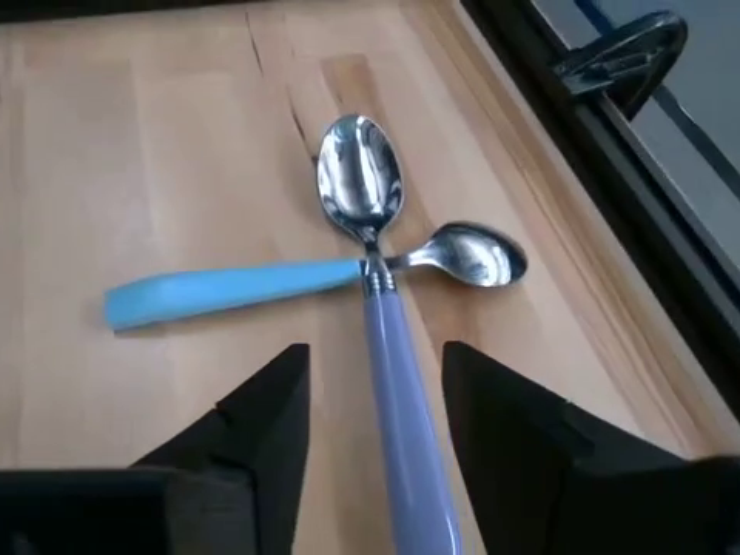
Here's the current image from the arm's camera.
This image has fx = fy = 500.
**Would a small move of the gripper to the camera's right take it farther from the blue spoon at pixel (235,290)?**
Yes.

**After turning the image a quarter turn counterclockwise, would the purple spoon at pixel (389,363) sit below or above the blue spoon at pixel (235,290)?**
Above.

